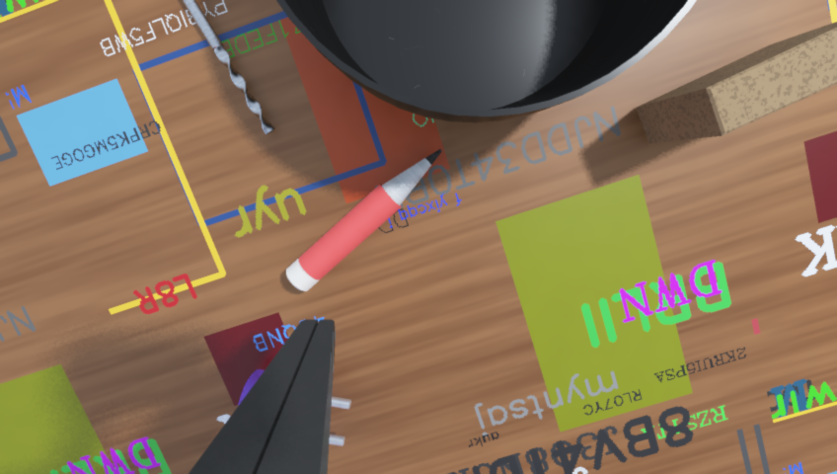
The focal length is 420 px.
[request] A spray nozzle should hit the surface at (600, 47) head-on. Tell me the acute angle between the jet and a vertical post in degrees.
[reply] 80
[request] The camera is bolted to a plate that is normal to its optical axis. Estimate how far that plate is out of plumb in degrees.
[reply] 80
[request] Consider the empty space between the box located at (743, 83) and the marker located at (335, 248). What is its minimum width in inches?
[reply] 3
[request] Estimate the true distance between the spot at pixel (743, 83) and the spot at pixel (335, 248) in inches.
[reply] 6
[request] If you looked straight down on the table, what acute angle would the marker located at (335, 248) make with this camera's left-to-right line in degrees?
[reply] 42
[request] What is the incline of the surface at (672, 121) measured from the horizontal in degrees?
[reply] 90
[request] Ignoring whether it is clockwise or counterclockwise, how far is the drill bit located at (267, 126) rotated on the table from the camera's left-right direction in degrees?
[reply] 60
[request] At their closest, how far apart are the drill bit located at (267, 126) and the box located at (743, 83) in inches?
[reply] 6
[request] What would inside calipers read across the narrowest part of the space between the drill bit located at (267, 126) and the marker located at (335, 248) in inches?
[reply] 2
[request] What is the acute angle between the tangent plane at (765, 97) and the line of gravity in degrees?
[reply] 90
